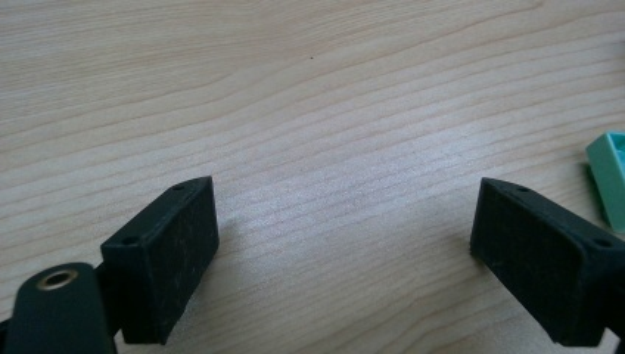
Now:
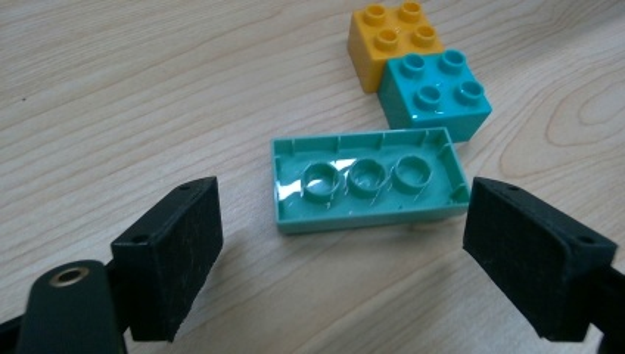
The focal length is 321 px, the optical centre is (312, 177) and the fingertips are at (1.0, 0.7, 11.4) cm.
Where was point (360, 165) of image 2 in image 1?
out of view
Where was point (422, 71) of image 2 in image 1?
out of view
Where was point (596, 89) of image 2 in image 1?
out of view
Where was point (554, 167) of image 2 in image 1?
out of view
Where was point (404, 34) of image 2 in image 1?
out of view
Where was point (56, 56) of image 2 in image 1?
[330, 22]
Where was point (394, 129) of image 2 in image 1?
out of view
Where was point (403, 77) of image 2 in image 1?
out of view
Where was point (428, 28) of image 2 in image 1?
out of view
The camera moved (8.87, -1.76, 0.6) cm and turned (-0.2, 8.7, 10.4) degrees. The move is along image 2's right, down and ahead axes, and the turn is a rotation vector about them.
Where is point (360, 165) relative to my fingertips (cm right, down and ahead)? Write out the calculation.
In image 1: out of view, so can't triangulate
Depth by eye ≈ 11.2 cm
Right of the camera = (x − centre x) × depth / focal length = (360 − 312) × 11.2 / 321 = 1.7 cm
Down from the camera = (y − centre y) × depth / focal length = (165 − 177) × 11.2 / 321 = -0.4 cm
From the fingertips = (right, down, depth) − fingertips = (1.7, -0.4, 11.2) − (1.0, 0.7, 11.4) = (0.7, -1.1, -0.2) cm
Is that point where the fingertips would close? maybe
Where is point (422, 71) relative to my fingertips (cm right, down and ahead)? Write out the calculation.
In image 1: out of view, so can't triangulate
Depth by eye ≈ 12.1 cm
Right of the camera = (x − centre x) × depth / focal length = (422 − 312) × 12.1 / 321 = 4.1 cm
Down from the camera = (y − centre y) × depth / focal length = (71 − 177) × 12.1 / 321 = -4.0 cm
From the fingertips = (right, down, depth) − fingertips = (4.1, -4.0, 12.1) − (1.0, 0.7, 11.4) = (3.1, -4.7, 0.7) cm
Is that point where the fingertips would close? no
